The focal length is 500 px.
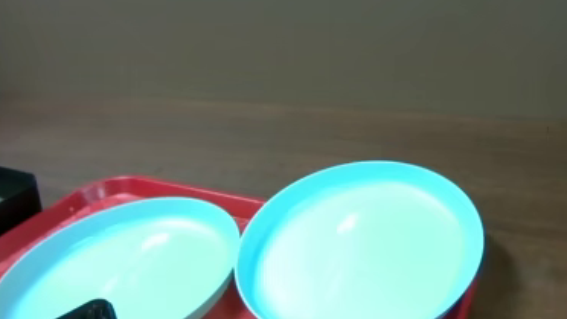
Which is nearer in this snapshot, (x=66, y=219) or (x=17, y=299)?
(x=17, y=299)

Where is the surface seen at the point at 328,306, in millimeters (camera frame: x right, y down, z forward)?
(33, 103, 349)

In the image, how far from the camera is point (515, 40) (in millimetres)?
534

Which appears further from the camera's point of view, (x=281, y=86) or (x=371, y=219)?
(x=281, y=86)

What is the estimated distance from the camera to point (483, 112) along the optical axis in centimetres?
59.2

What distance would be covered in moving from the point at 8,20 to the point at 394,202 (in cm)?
78.5

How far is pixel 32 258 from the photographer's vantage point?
1.452 feet

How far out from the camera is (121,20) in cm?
78.9

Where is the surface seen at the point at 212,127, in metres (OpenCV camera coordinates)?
(-0.091, -0.043, 0.680)

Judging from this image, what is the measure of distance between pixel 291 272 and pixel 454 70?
1.138 ft

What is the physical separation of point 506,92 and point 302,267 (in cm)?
35.3

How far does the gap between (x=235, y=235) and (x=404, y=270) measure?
0.479ft

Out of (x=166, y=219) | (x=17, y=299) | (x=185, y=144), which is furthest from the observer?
(x=185, y=144)

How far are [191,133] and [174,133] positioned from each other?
2.5 cm

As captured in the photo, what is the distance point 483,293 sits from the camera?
13.31 inches

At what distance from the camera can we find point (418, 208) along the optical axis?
0.407m

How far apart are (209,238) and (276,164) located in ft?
0.468

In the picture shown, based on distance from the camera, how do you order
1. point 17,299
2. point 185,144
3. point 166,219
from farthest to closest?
1. point 185,144
2. point 166,219
3. point 17,299

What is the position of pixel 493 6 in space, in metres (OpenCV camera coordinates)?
(0.238, -0.174, 0.529)

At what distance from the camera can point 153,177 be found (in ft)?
1.901

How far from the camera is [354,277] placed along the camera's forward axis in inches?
14.62

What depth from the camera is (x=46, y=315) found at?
1.307ft

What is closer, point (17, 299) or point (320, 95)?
point (17, 299)
